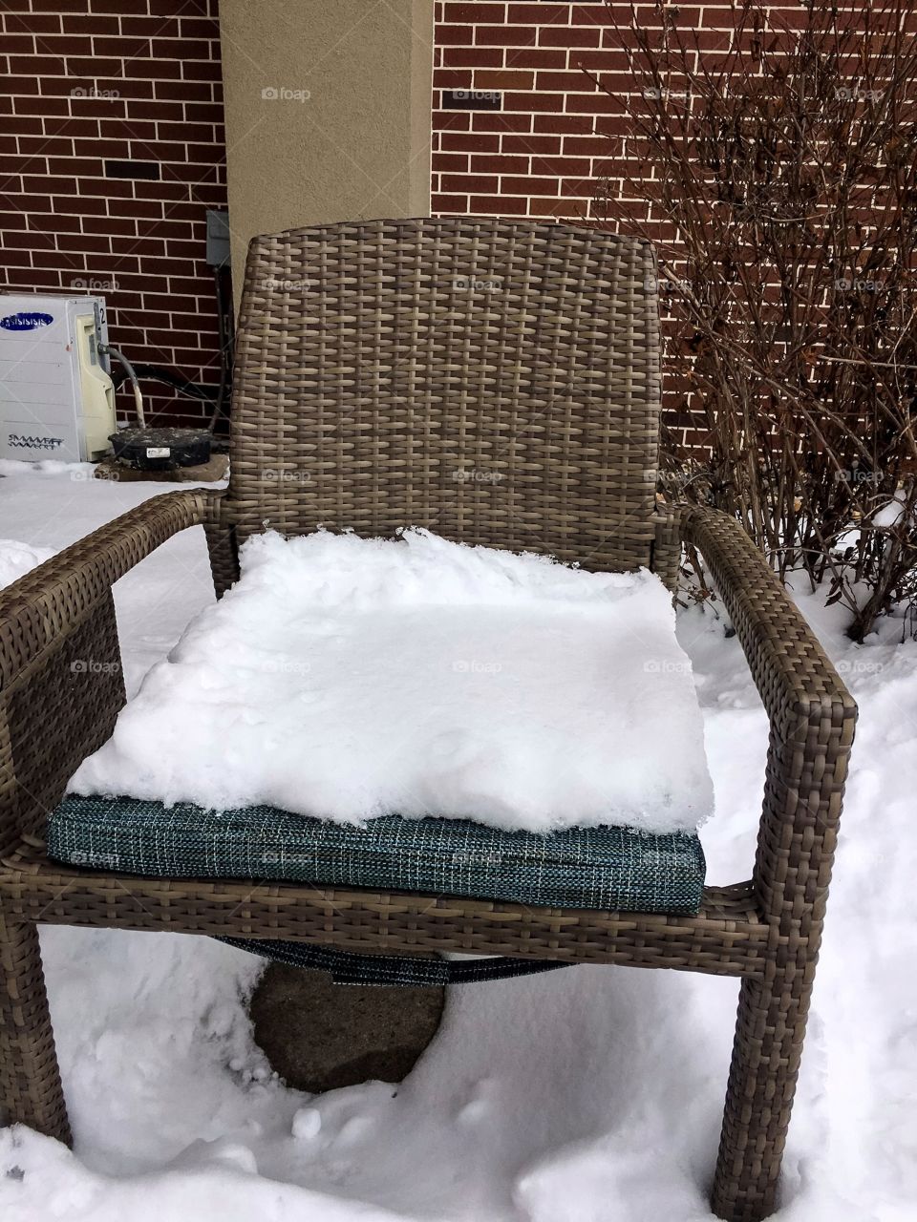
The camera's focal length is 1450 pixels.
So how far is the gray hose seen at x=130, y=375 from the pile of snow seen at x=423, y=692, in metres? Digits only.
2.56
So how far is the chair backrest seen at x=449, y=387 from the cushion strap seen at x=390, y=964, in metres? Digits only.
0.63
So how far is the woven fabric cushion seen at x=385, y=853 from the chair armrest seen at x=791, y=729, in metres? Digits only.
0.32
